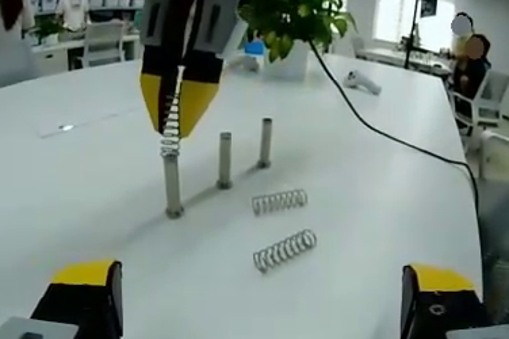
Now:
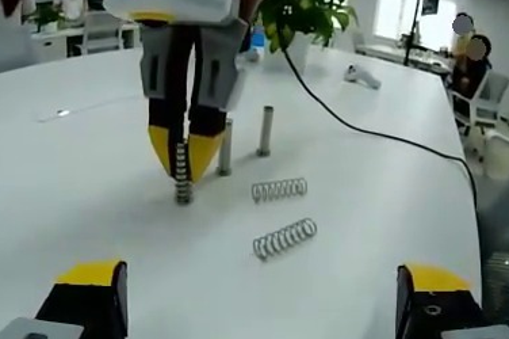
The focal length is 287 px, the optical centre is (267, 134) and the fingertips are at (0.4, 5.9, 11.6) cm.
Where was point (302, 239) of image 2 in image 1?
[302, 250]
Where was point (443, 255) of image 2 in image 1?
[445, 258]
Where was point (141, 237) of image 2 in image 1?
[141, 249]
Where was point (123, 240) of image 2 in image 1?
[123, 251]
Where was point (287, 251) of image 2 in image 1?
[287, 263]
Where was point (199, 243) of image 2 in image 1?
[198, 254]
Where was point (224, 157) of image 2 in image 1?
[224, 169]
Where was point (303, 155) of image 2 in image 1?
[304, 165]
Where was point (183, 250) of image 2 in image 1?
[182, 260]
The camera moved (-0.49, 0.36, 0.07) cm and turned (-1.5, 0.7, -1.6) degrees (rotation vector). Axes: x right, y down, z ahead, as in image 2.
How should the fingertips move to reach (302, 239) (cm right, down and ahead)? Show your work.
Same point in image 1: (302, 250)
Lens distortion: small
Corrected for the turn = (302, 250) rotated by (1.5, -0.7, 1.6) degrees = (295, 242)
Disparity in x = 295 - 302 = -7 px, too small to triangulate
Depth by eye ≈ 21.3 cm
Right of the camera ≈ 2.7 cm
Down from the camera ≈ 8.2 cm
Offset = (right, down, depth) - fingertips = (2.7, 8.2, 21.3) - (0.4, 5.9, 11.6) = (2.3, 2.3, 9.7) cm
Would the fingertips close on that exact spot? no
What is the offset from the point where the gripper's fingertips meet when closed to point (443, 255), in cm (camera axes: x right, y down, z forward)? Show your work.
Same point in image 1: (445, 258)
Lens distortion: too large to triangulate
Depth by eye ≈ 19.9 cm
Right of the camera ≈ 15.3 cm
Down from the camera ≈ 10.5 cm
Offset = (right, down, depth) - fingertips = (15.3, 10.5, 19.9) - (0.4, 5.9, 11.6) = (14.9, 4.6, 8.3) cm
Would the fingertips close on that exact spot? no
